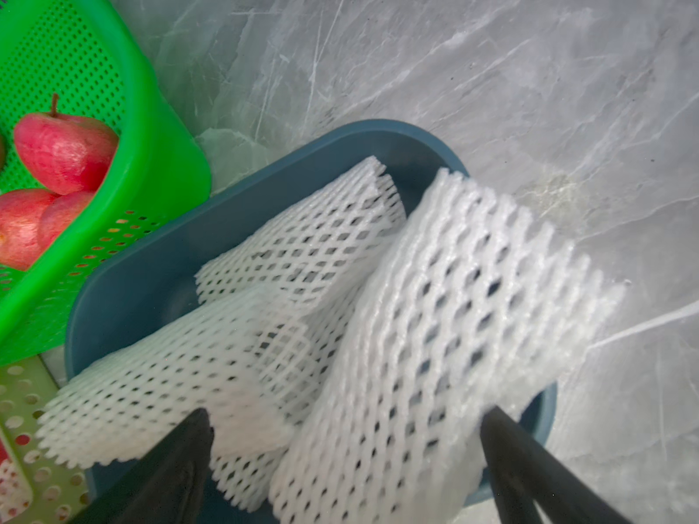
Along the gripper's pointing direction, how far is the fingertip plane from the blue tray located at <140, 291>?
A. 165 mm
B. 104 mm
C. 261 mm
Answer:
B
You're trying to reach the blue tray located at <140, 291>. Move left or right?
A. right
B. left
Answer:
B
